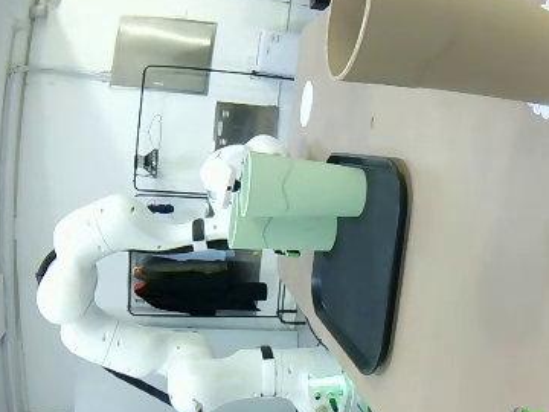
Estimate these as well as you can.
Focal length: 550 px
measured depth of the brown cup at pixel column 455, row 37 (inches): 11.5
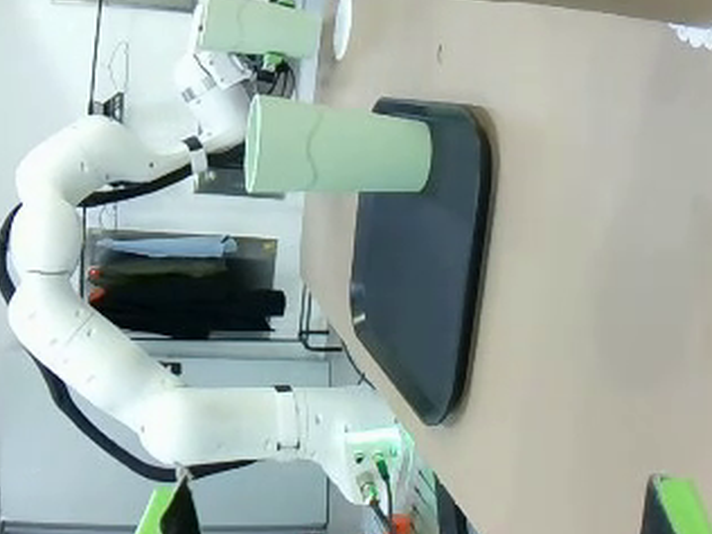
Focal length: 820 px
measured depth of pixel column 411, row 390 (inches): 28.5
